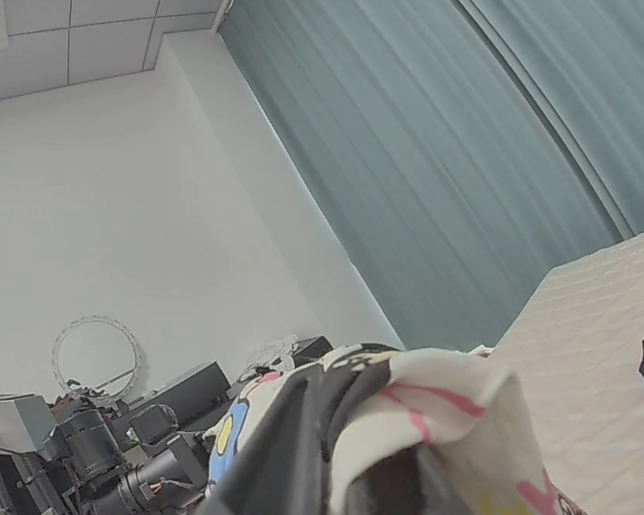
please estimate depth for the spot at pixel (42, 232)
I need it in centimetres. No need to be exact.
Estimated at 213 cm.
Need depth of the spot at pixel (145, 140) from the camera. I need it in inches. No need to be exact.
It's 102 in away.
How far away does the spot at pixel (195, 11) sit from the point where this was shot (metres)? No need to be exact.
2.43 m or so.
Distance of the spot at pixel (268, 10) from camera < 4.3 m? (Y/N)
Y.
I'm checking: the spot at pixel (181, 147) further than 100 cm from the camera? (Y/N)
Y.
